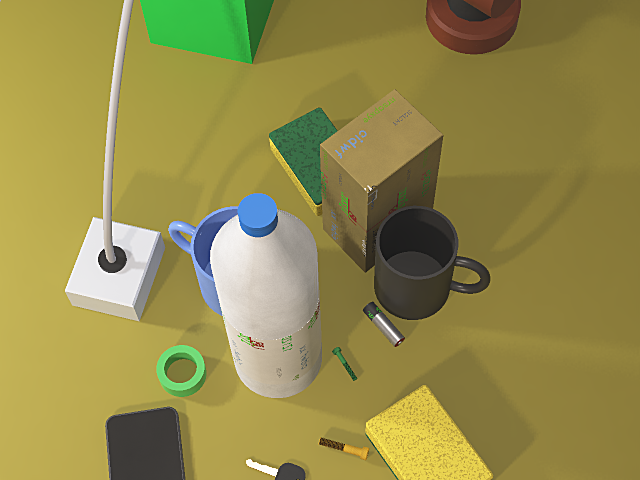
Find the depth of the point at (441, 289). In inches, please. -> 45.1 inches
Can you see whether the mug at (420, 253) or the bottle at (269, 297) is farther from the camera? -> the mug
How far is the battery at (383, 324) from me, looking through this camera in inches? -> 46.3 inches
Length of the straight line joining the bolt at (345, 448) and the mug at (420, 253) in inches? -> 8.8 inches
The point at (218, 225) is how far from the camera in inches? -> 46.3 inches
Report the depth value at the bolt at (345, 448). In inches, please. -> 44.3 inches
